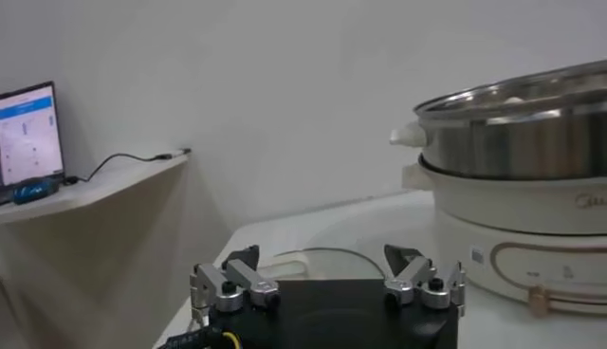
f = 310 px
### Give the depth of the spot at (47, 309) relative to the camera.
95.8 centimeters.

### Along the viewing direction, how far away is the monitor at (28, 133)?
75.6 centimeters.

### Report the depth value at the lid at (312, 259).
54.4 centimeters.

